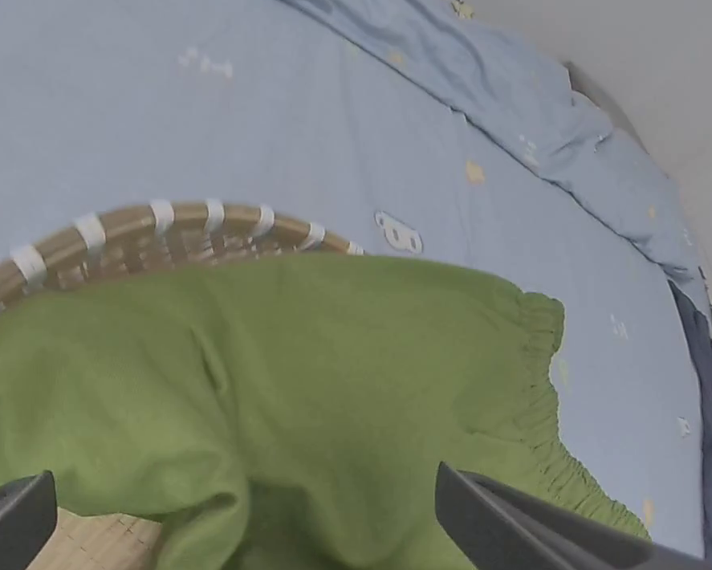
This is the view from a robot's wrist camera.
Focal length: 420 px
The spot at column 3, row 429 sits 0.081 metres from the camera.
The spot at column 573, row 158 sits 0.655 metres from the camera.
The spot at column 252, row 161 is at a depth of 0.305 metres.
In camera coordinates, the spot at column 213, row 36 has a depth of 0.354 metres.
